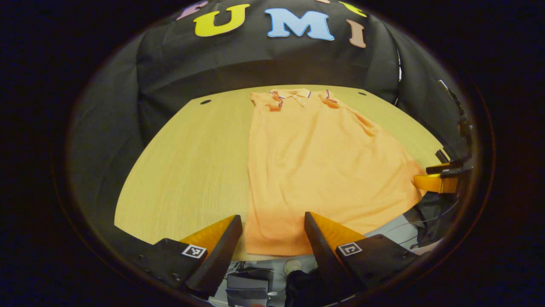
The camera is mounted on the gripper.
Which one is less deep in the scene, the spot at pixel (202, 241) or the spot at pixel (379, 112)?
The spot at pixel (202, 241)
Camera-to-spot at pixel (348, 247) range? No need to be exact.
6 cm
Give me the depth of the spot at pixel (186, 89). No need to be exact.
62 cm
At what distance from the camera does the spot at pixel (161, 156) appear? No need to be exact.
27 cm
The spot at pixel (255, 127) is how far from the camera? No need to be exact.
33 cm
